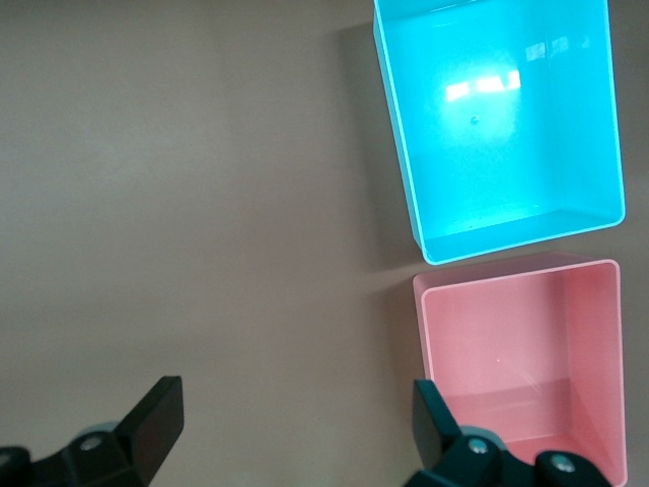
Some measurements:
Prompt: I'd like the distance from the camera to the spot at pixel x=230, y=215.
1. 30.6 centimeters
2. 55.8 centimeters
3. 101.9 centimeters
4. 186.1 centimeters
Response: 2

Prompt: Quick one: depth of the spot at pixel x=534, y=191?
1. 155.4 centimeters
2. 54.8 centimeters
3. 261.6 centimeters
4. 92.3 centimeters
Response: 2

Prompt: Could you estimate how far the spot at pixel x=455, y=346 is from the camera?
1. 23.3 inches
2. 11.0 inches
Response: 1

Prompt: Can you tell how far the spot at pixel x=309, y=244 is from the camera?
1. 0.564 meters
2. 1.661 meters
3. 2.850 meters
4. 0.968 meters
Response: 1

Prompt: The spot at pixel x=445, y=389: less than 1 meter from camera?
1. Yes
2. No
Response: 1

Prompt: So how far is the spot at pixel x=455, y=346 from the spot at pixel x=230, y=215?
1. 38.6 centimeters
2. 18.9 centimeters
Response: 1

